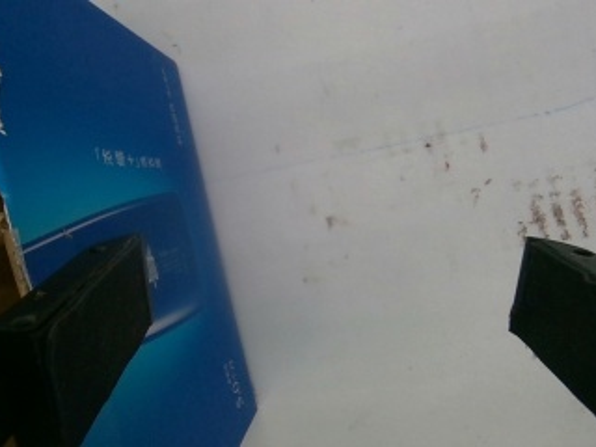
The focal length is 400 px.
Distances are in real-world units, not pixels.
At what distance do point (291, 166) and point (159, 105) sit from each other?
0.088 metres

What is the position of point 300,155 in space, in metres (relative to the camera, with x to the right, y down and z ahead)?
(0.002, -0.044, 0.260)

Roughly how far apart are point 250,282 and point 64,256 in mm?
153

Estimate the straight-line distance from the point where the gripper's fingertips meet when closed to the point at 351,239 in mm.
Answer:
152

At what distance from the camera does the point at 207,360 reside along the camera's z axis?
8.75 inches

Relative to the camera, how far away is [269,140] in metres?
0.261

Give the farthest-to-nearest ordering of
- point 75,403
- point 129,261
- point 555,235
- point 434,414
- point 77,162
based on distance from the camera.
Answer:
point 434,414 > point 555,235 > point 77,162 > point 129,261 > point 75,403

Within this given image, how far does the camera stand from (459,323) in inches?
10.21

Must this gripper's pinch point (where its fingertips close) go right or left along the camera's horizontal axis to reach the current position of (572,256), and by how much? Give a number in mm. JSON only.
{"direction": "right", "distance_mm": 47}

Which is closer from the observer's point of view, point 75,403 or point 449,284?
point 75,403

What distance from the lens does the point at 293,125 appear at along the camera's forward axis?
25.9 cm

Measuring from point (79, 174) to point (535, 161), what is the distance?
243 mm

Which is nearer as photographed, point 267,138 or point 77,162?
point 77,162

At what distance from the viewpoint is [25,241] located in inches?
4.56

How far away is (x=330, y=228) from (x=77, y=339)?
206 millimetres

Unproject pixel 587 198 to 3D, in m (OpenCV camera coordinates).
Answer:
(0.171, -0.015, 0.241)

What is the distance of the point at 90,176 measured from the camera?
0.152 meters

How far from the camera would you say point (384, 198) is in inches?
10.10

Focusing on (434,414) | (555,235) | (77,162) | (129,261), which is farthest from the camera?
(434,414)

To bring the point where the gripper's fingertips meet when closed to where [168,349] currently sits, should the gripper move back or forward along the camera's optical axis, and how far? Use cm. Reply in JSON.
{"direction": "forward", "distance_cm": 7.3}

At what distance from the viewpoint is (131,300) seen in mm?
88

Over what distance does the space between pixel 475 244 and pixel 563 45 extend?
0.124 m

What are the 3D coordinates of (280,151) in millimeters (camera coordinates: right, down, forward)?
(-12, -46, 261)

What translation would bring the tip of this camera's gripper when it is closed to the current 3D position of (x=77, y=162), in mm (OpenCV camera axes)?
(-89, -29, 33)

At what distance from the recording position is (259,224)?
26.9cm

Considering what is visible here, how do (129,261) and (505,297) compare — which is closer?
(129,261)

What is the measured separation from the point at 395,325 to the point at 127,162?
0.621ft
